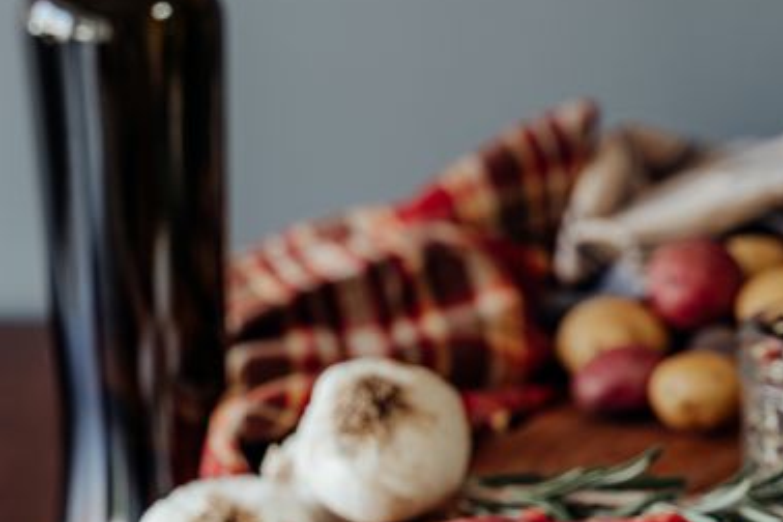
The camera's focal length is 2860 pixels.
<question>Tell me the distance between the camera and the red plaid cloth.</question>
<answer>about 115.1 cm</answer>
